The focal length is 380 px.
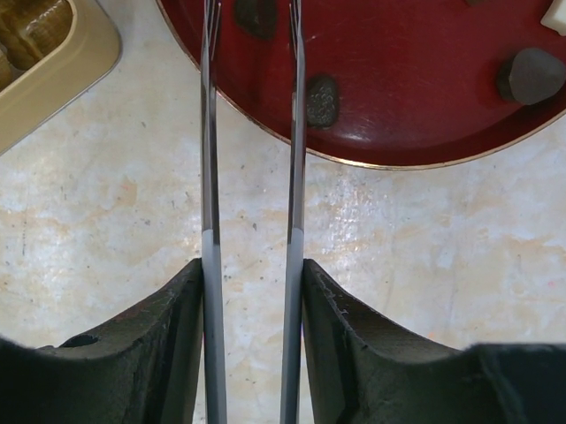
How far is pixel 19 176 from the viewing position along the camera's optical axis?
24.6cm

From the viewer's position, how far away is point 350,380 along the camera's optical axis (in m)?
0.064

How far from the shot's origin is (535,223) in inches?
10.60

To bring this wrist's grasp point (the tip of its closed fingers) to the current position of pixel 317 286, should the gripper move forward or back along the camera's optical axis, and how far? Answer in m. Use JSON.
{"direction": "back", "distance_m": 0.037}

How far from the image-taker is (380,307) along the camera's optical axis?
0.276 m

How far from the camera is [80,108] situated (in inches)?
9.43

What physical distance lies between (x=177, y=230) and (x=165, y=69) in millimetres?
105

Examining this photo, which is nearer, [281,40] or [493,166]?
[281,40]

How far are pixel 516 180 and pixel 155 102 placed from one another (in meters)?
0.245

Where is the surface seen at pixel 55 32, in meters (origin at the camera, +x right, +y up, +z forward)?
(-0.138, 0.109, 0.223)

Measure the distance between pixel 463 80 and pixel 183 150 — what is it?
18.4 centimetres

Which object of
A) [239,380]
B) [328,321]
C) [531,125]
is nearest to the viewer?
[328,321]

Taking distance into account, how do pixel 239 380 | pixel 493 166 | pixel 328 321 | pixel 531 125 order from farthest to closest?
pixel 239 380
pixel 493 166
pixel 531 125
pixel 328 321

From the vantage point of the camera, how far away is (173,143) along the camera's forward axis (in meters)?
0.247

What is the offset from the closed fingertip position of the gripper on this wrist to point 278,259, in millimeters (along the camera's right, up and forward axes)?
(8, -11, 117)

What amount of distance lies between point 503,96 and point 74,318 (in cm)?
32.3

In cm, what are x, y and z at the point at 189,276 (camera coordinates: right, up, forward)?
(-2.9, -2.0, 11.7)

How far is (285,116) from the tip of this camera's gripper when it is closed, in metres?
0.125

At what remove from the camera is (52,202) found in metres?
0.250

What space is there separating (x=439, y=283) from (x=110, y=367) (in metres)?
0.265

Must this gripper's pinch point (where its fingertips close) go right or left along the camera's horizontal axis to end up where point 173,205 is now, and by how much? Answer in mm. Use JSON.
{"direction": "left", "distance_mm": 63}

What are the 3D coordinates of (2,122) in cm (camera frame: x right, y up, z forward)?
(-15.7, 5.0, 20.5)

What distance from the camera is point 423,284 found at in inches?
10.80

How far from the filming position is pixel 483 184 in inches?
10.33

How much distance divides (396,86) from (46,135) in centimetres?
22.8

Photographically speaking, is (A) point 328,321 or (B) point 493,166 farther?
(B) point 493,166
